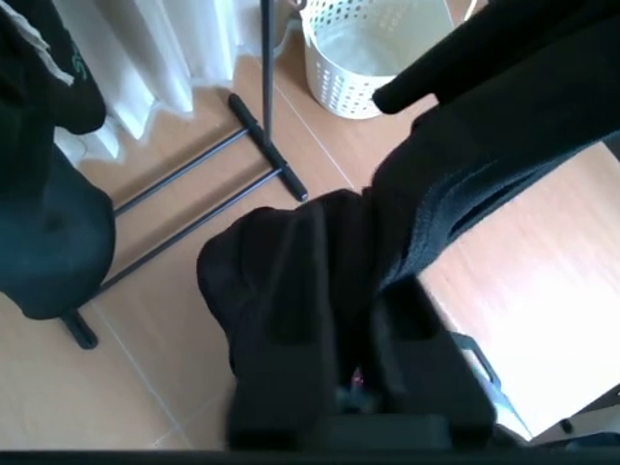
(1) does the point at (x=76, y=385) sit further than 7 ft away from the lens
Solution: no
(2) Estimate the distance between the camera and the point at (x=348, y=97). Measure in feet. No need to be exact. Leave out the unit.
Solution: 4
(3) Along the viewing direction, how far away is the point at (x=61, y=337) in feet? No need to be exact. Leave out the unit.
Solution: 4
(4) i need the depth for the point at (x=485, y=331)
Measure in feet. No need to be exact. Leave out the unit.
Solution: 4
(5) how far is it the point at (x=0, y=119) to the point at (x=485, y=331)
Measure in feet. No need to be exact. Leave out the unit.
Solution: 4
